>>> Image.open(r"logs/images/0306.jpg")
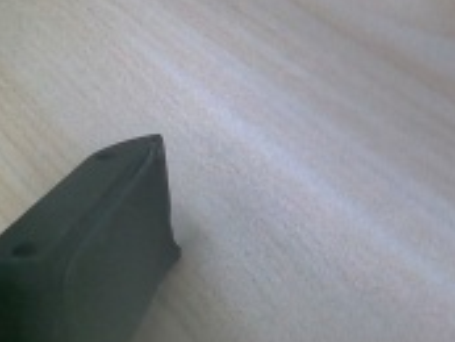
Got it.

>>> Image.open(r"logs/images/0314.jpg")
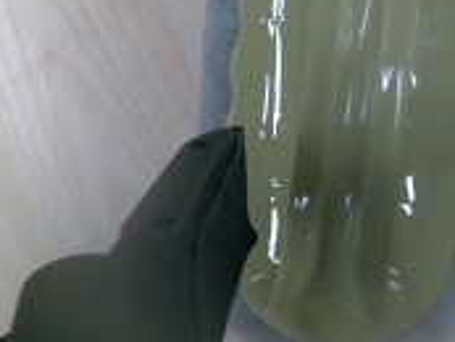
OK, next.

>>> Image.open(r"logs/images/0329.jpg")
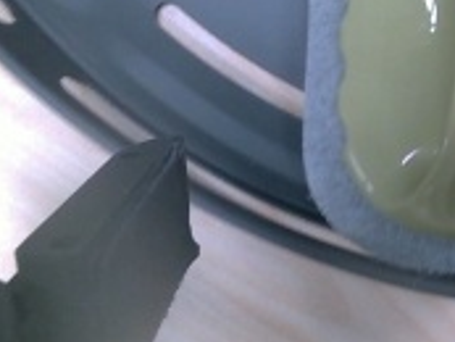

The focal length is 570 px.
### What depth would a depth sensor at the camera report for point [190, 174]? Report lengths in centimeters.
18.8

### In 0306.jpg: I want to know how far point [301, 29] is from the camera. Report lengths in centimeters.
12.3

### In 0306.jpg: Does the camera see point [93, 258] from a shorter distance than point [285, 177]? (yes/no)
Yes.

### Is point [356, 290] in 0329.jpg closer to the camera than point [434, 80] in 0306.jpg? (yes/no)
No.

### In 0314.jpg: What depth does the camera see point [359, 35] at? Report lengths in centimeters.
11.0

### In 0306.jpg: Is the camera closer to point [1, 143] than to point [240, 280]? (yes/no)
No.

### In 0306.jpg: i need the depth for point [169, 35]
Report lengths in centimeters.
12.9

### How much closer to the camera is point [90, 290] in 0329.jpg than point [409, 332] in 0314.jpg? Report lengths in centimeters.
7.4

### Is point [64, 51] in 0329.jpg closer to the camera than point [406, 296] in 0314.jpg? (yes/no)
No.

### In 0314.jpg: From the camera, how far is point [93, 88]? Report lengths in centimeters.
17.8

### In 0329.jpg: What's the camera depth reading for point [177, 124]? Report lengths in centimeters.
18.4

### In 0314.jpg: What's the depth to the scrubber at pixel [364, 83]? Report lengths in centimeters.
11.2

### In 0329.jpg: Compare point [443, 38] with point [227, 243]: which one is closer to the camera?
point [443, 38]

